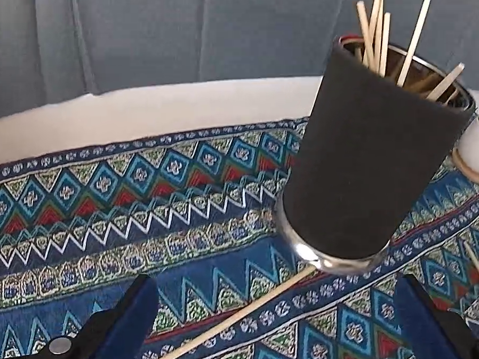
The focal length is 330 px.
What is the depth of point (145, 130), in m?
0.43
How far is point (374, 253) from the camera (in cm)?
27.5
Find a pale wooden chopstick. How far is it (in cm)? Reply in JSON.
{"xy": [422, 19], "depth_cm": 21.9}
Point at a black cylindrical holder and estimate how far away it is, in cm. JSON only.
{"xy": [374, 144], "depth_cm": 19.1}
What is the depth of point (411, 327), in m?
0.09
